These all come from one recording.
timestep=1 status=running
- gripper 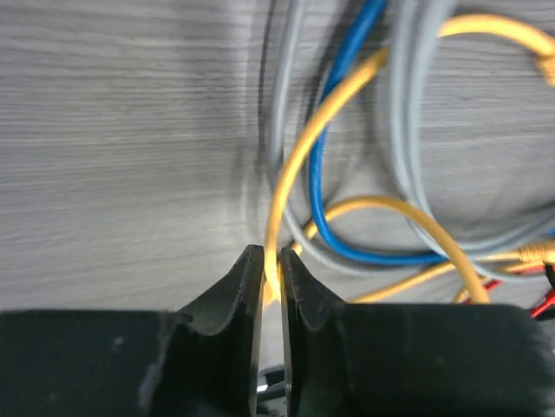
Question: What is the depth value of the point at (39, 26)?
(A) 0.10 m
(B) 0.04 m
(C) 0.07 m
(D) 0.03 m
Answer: A

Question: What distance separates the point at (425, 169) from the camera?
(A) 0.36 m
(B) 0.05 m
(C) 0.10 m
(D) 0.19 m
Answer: D

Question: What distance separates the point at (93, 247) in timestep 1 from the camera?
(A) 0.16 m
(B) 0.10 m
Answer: A

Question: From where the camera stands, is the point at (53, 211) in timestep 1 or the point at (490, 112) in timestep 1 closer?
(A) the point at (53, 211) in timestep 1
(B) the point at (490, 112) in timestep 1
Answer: A

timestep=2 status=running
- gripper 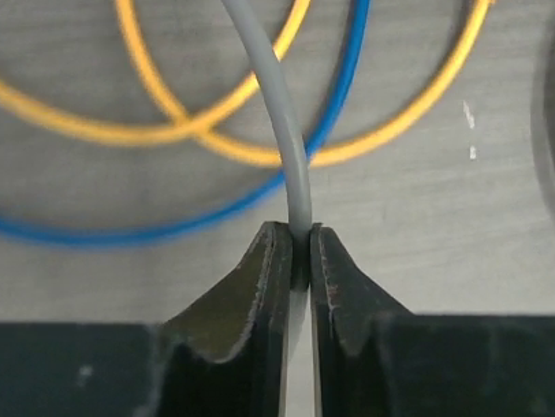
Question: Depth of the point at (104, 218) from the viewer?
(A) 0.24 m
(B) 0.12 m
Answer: A

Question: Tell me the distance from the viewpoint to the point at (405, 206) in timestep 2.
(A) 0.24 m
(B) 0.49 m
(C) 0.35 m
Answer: A

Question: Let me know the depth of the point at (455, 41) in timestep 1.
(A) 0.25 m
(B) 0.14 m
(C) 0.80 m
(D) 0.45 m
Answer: B

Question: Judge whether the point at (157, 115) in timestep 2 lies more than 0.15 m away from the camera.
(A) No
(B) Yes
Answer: B

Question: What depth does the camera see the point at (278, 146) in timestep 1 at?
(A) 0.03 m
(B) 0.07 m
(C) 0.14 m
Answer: C

